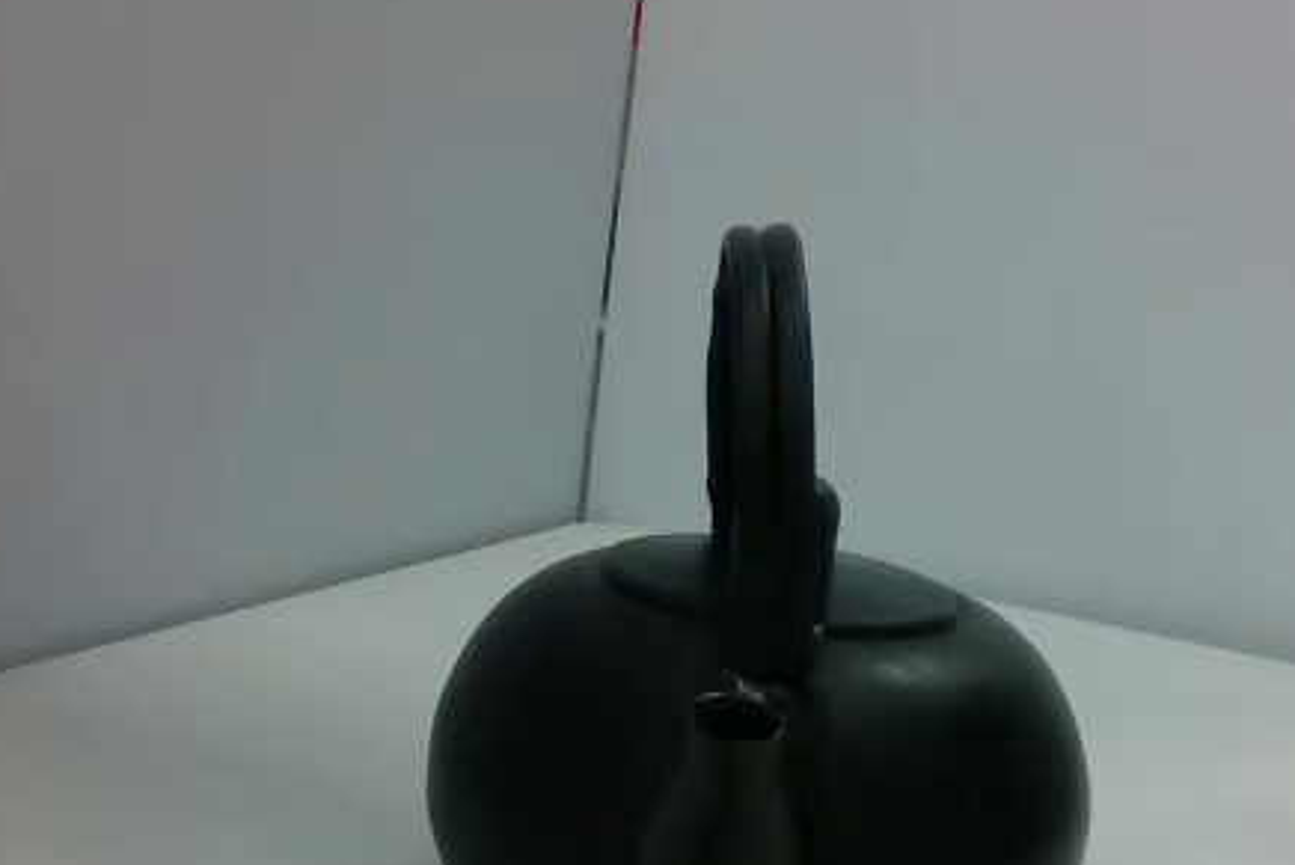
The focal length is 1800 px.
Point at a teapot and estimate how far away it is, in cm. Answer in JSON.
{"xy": [758, 789], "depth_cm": 27.2}
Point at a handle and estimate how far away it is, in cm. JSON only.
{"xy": [770, 515], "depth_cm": 32.6}
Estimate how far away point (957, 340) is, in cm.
76.8
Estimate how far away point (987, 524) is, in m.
0.781
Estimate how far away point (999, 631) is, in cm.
36.1
